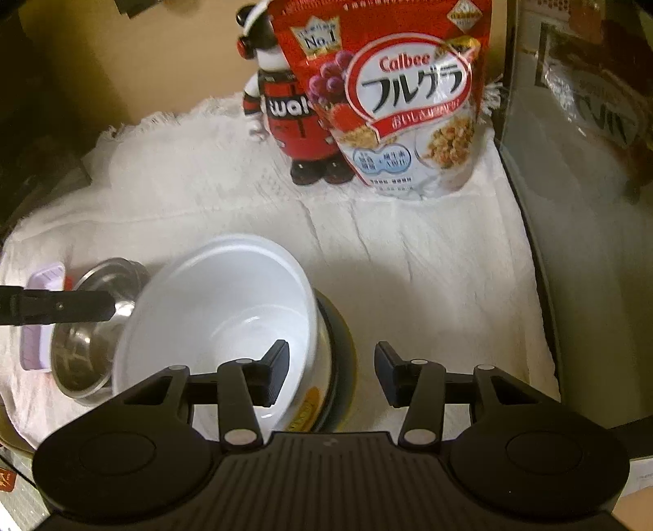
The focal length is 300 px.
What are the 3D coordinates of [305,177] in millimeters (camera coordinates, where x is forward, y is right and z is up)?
(381, -33, 124)

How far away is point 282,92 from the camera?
0.270m

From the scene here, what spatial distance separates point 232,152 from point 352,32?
25.7 cm

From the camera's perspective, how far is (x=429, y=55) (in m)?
0.234

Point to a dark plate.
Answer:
(341, 347)

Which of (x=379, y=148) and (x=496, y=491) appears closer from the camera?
(x=496, y=491)

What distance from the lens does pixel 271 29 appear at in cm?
20.9

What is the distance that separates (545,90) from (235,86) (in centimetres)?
40.9

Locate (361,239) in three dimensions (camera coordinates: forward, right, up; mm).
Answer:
(318, 33, 36)

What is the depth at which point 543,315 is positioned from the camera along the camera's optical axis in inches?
7.74

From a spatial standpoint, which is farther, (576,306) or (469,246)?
(469,246)

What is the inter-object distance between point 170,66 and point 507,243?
0.524m

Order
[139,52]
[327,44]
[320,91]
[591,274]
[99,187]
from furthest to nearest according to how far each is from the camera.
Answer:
[99,187]
[139,52]
[320,91]
[327,44]
[591,274]

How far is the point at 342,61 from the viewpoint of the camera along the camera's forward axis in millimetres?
228

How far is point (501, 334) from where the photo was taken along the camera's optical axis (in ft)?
0.748

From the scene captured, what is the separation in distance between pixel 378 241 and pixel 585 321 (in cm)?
21.3

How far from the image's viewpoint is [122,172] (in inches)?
16.75

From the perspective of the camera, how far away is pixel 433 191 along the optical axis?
1.040 ft
